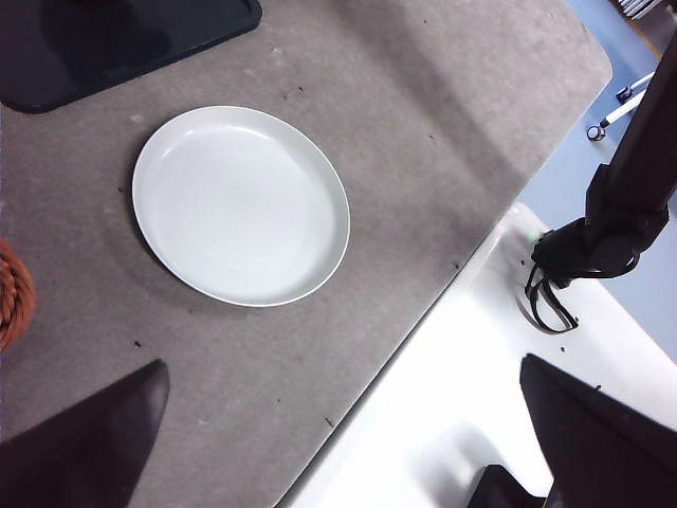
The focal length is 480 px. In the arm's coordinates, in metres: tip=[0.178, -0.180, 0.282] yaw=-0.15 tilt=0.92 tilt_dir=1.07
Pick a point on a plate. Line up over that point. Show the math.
Plate: at (244, 201)
Spot straight below the gripper: (198, 460)
Offset right in the picture ~ 0.009 m
Offset up in the picture ~ 0.209 m
Picture right, in the arm's axes = (cos(yaw), sin(yaw)) = (cos(-0.15), sin(-0.15)) = (0.989, -0.149)
Picture up, in the arm's axes = (-sin(yaw), cos(yaw)) = (0.149, 0.989)
Move = offset right * picture right + offset up * picture up = 0.009 * (0.989, -0.149) + 0.209 * (0.149, 0.989) = (0.040, 0.205) m
Target = tip + move = (0.178, -0.180) + (0.040, 0.205) = (0.218, 0.025) m
Length of the move = sqrt(0.040**2 + 0.205**2) = 0.209 m
Lined up to begin with (within 0.02 m)? 0.209 >= 0.02, so no
